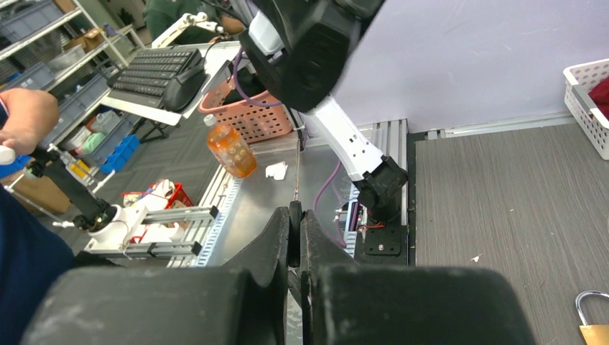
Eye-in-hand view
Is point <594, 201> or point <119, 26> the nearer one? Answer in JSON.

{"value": "point <594, 201>"}

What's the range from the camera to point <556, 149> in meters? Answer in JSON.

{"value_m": 0.614}

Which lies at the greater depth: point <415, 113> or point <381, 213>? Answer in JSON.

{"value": "point <415, 113>"}

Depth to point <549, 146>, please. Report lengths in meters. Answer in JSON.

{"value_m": 0.623}

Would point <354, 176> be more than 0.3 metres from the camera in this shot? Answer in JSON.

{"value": true}

